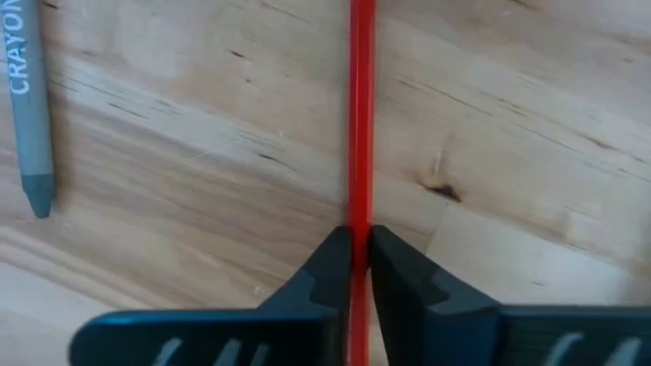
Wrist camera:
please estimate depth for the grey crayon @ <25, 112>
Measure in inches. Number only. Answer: 3.7
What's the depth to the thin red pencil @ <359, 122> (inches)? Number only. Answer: 3.8
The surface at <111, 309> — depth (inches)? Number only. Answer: 4.2
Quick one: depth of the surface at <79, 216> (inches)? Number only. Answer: 4.0
